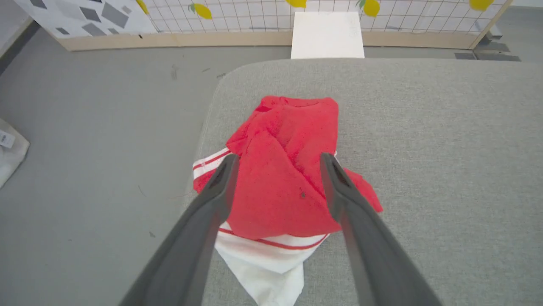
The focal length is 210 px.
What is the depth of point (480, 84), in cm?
27.3
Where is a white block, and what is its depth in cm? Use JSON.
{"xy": [327, 35], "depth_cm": 65.0}
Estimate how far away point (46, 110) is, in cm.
88.1
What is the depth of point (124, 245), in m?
0.602
